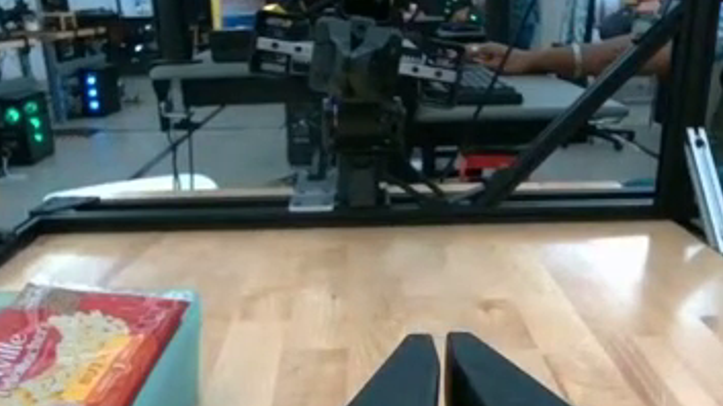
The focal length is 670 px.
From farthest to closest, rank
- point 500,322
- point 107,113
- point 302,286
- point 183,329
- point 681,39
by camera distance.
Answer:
point 107,113 → point 681,39 → point 302,286 → point 500,322 → point 183,329

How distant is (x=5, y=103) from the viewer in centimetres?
464.9

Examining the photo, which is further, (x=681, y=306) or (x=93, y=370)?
(x=681, y=306)

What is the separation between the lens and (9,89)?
470.3cm

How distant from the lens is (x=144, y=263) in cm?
66.5

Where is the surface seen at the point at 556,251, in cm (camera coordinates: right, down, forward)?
(19.8, 4.9, 66.8)

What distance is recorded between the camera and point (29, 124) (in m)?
4.772

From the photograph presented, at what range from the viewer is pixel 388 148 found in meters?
0.752

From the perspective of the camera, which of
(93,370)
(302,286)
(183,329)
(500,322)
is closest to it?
(93,370)

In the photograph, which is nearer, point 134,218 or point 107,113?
point 134,218

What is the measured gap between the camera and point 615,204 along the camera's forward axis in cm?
76.9

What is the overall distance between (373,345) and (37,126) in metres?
4.963

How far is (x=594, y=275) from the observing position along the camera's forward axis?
0.601 meters

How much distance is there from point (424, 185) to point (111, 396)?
552 millimetres

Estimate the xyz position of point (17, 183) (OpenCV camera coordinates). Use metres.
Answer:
(-2.122, -0.114, 4.162)

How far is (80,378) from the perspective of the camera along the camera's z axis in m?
0.333

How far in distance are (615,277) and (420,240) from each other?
20.2 centimetres

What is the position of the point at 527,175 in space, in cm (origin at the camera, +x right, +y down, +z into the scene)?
(18.5, -3.0, 74.0)

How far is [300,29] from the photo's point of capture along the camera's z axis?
59.0 cm

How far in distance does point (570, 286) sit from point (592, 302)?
0.037 metres

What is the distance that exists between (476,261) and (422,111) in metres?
0.466

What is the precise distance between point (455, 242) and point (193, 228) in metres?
0.295

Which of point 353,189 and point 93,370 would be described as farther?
point 353,189
